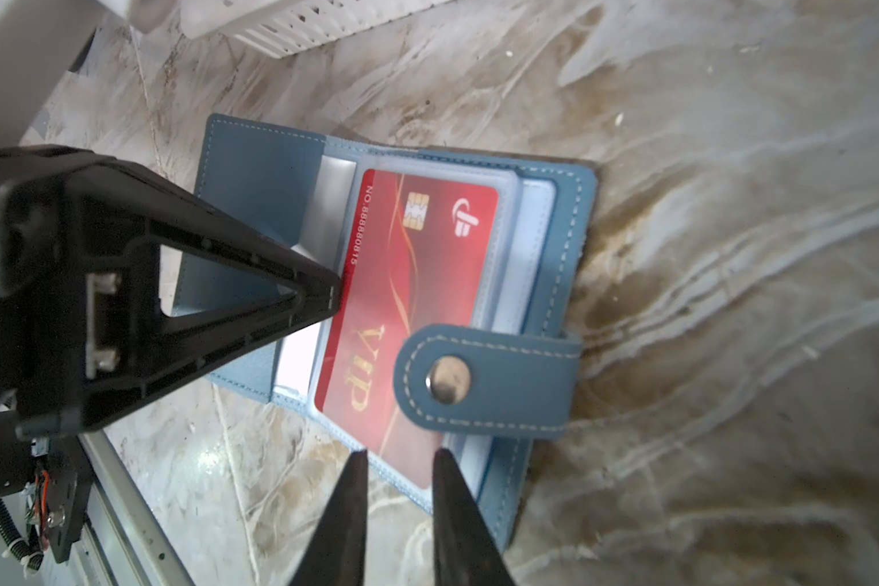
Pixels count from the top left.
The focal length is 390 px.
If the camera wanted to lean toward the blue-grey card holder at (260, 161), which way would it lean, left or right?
Left

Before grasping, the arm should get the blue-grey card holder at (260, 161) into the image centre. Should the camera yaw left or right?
Left

